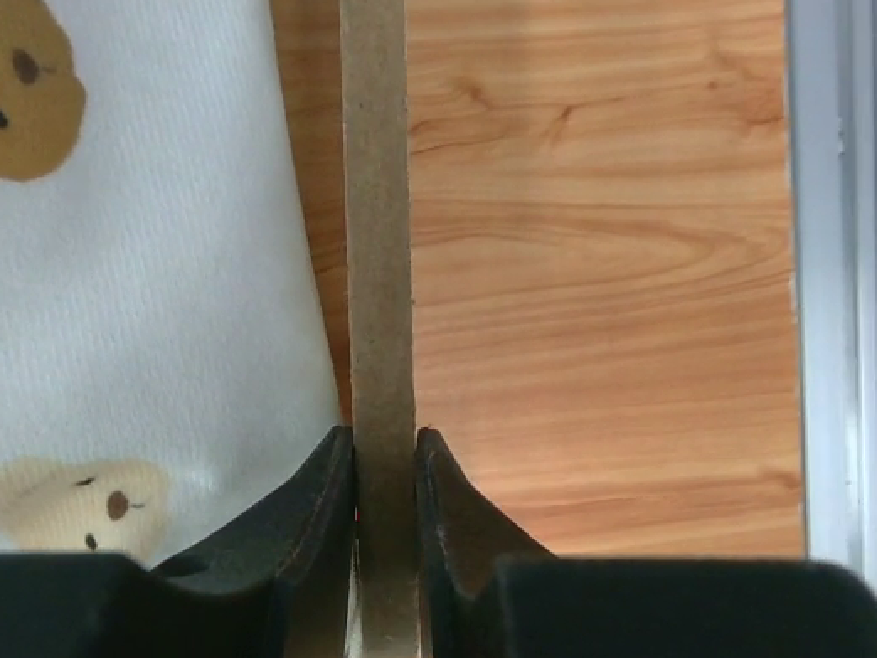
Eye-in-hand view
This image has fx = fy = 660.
Operator: Are my finger tips less than 0.045 metres off from the tan strap at (393, 371)?
Robot: Yes.
